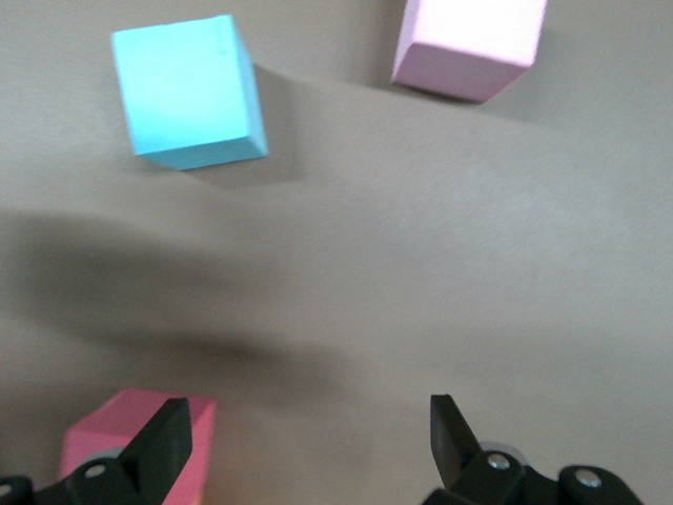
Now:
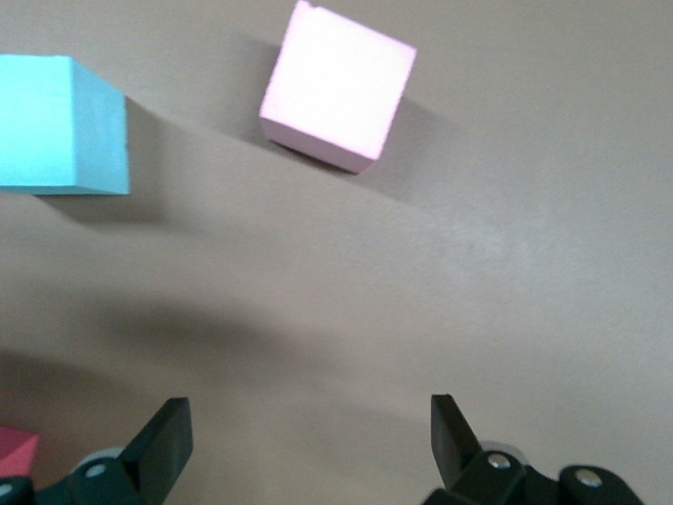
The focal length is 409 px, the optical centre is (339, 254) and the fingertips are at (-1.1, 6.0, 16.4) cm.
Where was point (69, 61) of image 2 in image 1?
[230, 19]
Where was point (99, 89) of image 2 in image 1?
[244, 51]
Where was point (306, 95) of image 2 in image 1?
[455, 13]
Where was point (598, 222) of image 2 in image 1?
out of view
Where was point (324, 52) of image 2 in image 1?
out of view
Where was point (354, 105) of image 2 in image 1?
[503, 15]
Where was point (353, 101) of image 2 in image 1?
[501, 11]
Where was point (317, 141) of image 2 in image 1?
[466, 60]
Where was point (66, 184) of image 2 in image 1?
[240, 136]
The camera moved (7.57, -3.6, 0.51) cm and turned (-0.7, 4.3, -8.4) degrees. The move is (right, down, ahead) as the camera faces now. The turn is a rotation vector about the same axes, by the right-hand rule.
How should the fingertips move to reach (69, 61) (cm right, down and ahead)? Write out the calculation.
Same point in image 1: (230, 19)
Lens distortion: small
Corrected for the turn = (230, 19) rotated by (0.7, -4.3, 8.4) degrees = (233, -9)
Shift in x = 233 - 69 = 164 px
Pixels from centre = 233 - 339 = -106 px
Depth = (focal length * move right - pixels from centre * move ahead) / shift = (409 * 7.57 - (-106) * 0.51) / 164 = (3096.13 - (-54.06)) / 164 = 3150.19 / 164 = 19.2 cm
Right of the camera ~ -12.8 cm
Down from the camera ~ -9.2 cm
Offset = (right, down, depth) - fingertips = (-12.8, -9.2, 19.2) - (-1.1, 6.0, 16.4) = (-11.7, -15.2, 2.8) cm
Between the fingers? no
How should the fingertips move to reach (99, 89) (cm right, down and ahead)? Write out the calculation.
Same point in image 1: (244, 51)
Lens distortion: small
Corrected for the turn = (244, 51) rotated by (0.7, -4.3, 8.4) degrees = (243, 27)
Shift in x = 243 - 99 = 144 px
Pixels from centre = 243 - 339 = -96 px
Depth = (focal length * move right - pixels from centre * move ahead) / shift = (409 * 7.57 - (-96) * 0.51) / 144 = (3096.13 - (-48.96)) / 144 = 3145.09 / 144 = 21.8 cm
Right of the camera ~ -12.9 cm
Down from the camera ~ -8.9 cm
Offset = (right, down, depth) - fingertips = (-12.9, -8.9, 21.8) - (-1.1, 6.0, 16.4) = (-11.8, -14.9, 5.4) cm
Between the fingers? no
